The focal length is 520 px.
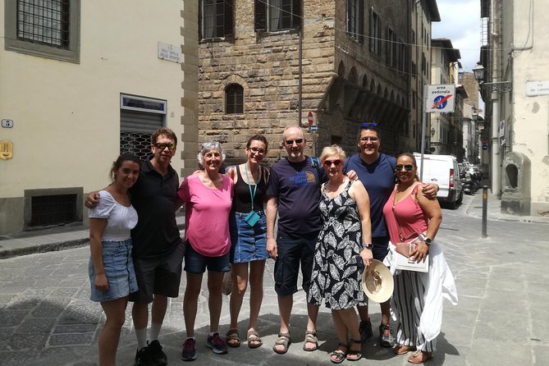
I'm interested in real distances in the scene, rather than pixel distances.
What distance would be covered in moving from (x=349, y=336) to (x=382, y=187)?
1.28 metres

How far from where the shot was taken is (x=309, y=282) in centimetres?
418

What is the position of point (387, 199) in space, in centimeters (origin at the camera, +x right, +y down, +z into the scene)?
(92, 13, 427)

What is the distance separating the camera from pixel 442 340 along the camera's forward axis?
4484 mm

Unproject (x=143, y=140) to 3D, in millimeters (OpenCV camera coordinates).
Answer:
(-3205, -1032, 12766)

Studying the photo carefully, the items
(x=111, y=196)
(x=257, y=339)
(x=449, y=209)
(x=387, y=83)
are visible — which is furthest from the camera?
(x=387, y=83)

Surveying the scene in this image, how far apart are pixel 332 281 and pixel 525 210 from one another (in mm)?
12720

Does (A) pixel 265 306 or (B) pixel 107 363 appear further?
(A) pixel 265 306

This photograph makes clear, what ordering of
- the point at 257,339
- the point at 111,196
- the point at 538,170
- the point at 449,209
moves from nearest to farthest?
the point at 111,196, the point at 257,339, the point at 538,170, the point at 449,209

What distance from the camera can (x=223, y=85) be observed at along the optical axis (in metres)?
20.8

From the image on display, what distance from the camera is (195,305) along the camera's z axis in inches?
162

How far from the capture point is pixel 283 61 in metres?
19.6

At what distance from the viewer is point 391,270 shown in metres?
4.09

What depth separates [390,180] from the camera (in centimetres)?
426

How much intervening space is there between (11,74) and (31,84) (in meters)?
0.40

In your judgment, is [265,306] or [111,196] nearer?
[111,196]

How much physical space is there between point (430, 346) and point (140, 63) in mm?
10427

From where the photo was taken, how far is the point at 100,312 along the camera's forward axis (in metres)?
5.19

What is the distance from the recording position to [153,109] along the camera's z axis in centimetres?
1291

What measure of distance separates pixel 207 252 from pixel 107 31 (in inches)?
362

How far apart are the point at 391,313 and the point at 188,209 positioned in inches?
76.2

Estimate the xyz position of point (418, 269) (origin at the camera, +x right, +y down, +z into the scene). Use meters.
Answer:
(1.08, 0.65, 3.92)
